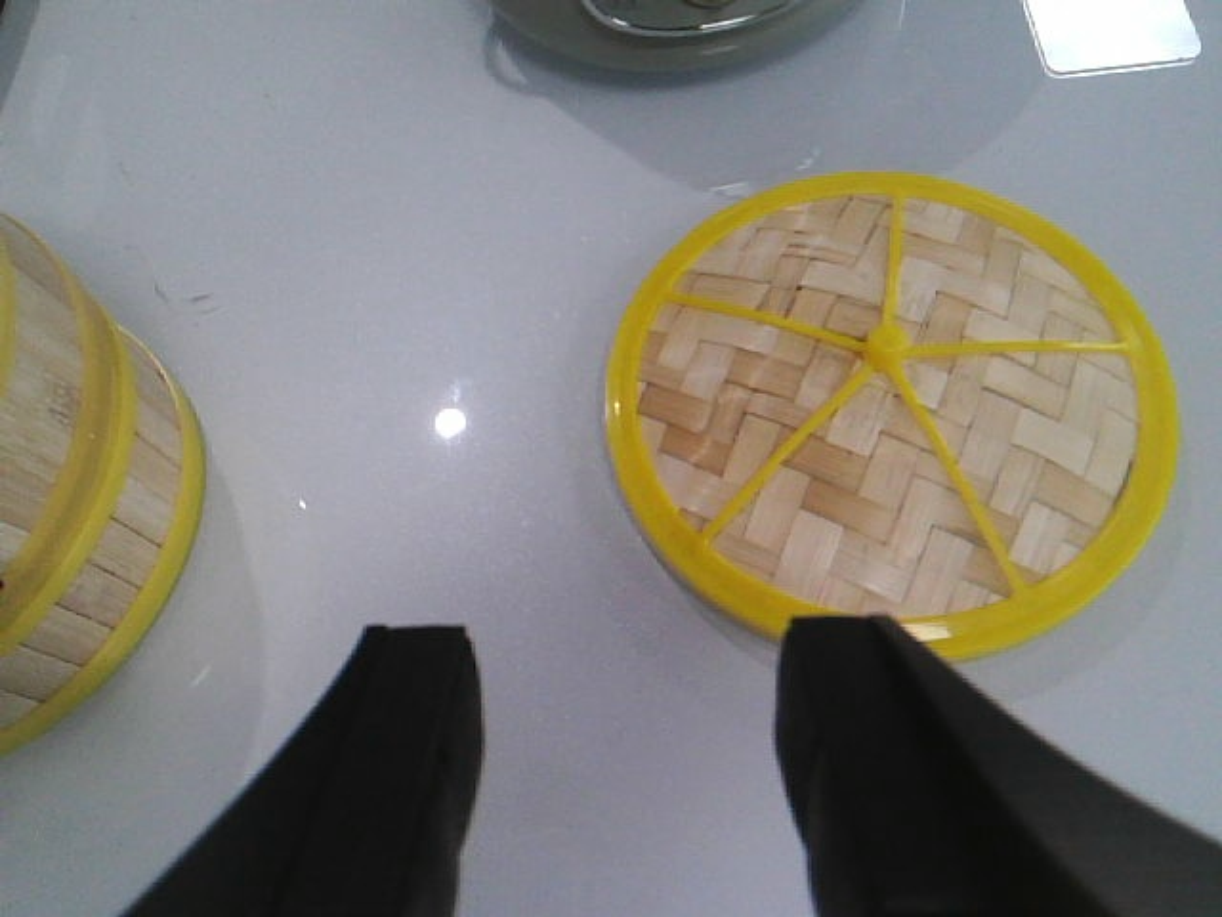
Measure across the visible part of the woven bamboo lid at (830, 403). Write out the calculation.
Actual size ≈ 21.8 cm
Opposite edges: (610, 378), (1175, 444)
Apparent size = √((1175 - 610)² + (444 - 378)²) = 569 px
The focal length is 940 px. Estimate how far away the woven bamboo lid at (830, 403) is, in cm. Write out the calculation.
Depth = focal length · actual size / apparent size = 940 · 21.8 / 569 = 36.0 cm
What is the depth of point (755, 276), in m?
0.40
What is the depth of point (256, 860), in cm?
7.2
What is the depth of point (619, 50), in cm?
46.2
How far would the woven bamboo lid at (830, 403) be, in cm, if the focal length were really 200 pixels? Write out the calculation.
Depth = focal length · actual size / apparent size = 200 · 21.8 / 569 = 7.7 cm
